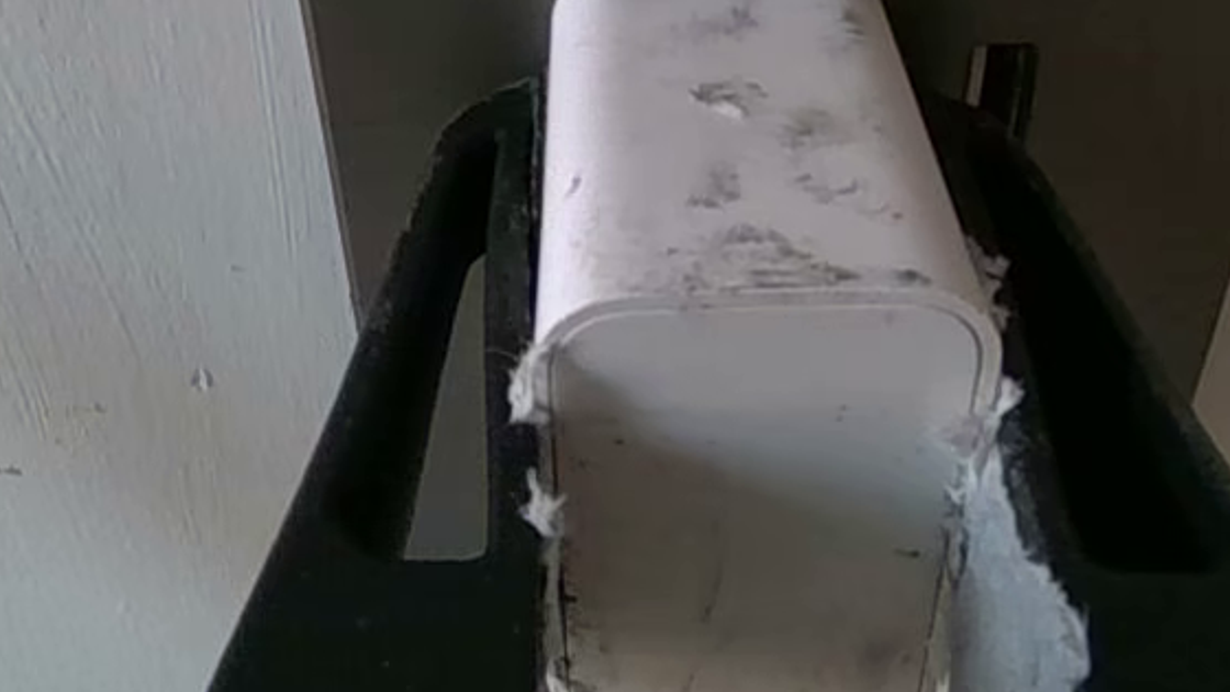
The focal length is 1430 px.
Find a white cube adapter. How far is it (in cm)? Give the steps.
Pixel: (761, 376)
Edge pixels: (515, 378), (998, 384)
Span in pixels = √((998 - 515)² + (384 - 378)²) = 483 px
Actual span ≈ 3.1 cm
Distance from the camera = focal length · actual span / span in pixels = 1430 · 3.1 / 483 = 9.2 cm
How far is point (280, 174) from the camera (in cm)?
14.5
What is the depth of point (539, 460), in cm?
9.2
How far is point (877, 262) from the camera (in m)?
0.09
